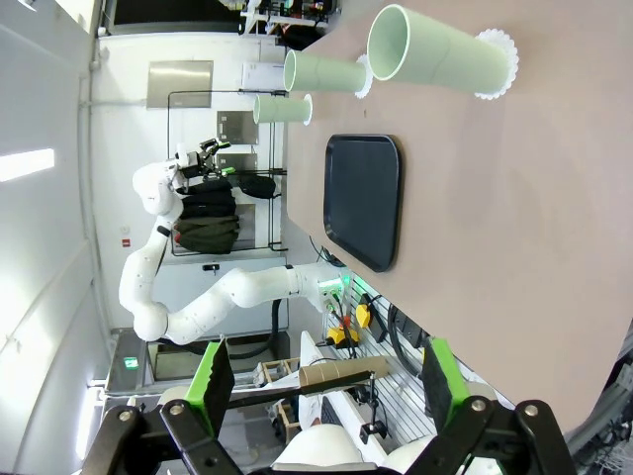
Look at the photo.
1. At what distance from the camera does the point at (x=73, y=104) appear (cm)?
293.6
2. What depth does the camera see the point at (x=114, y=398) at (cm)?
323.0
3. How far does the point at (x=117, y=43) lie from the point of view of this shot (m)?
3.258
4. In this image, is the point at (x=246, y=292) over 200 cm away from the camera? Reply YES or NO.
NO.
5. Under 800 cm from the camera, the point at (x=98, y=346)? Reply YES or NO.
YES.
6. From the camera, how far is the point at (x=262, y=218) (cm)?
447.5
